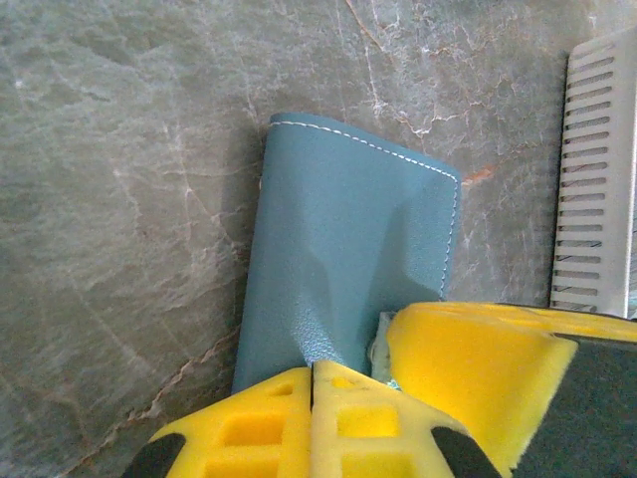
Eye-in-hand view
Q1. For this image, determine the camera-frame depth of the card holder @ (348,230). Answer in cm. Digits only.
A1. 10

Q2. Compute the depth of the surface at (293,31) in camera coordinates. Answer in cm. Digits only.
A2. 11

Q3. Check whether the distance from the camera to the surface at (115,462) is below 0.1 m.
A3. yep

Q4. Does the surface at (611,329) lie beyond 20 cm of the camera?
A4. nope

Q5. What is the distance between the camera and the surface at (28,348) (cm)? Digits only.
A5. 7

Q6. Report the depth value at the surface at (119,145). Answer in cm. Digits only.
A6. 8

